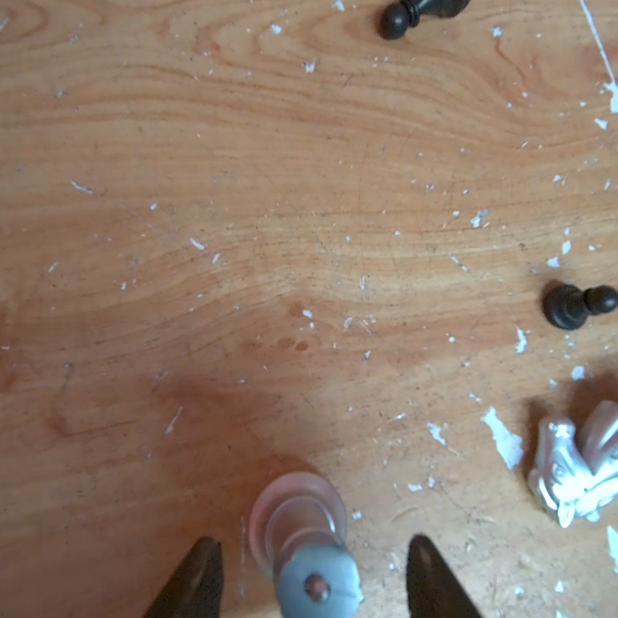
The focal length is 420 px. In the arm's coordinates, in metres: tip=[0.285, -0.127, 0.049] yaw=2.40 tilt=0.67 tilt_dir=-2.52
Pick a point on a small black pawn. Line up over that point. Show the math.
Small black pawn: at (571, 305)
Where the gripper would land: (311, 557)
Offset right in the picture: about 0.095 m
Offset up in the picture: about 0.063 m
Picture right, in the arm's axes = (cos(yaw), sin(yaw)) = (cos(2.40), sin(2.40)) = (-0.737, 0.675)
Picture up, in the arm's axes = (-sin(yaw), cos(yaw)) = (-0.675, -0.737)
Move = offset right * picture right + offset up * picture up = 0.095 * (-0.737, 0.675) + 0.063 * (-0.675, -0.737) = (-0.113, 0.018) m
Target = tip + move = (0.285, -0.127) + (-0.113, 0.018) = (0.172, -0.109) m
Length of the move = sqrt((-0.113)^2 + 0.018^2) = 0.114 m
Lined up before the move (within 0.02 m)? 0.114 >= 0.02, so no
